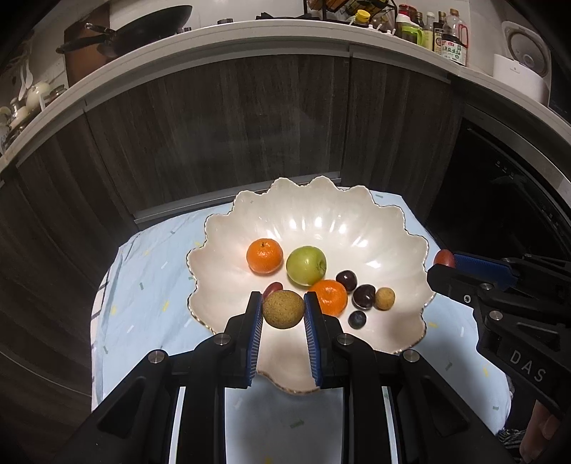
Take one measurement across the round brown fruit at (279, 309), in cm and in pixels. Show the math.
Physical span ≈ 2.2 cm
Edges: (270, 325), (291, 290)
Apparent span = √((291 − 270)² + (325 − 290)²) = 41 px
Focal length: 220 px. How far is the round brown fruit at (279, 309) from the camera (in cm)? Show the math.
Depth = focal length × physical span / apparent span = 220 × 2.2 / 41 = 11.8 cm
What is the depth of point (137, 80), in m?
0.273
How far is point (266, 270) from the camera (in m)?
0.278
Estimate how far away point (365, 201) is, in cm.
30.6
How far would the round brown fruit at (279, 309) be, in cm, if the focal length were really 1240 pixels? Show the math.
Depth = focal length × physical span / apparent span = 1240 × 2.2 / 41 = 66.5 cm
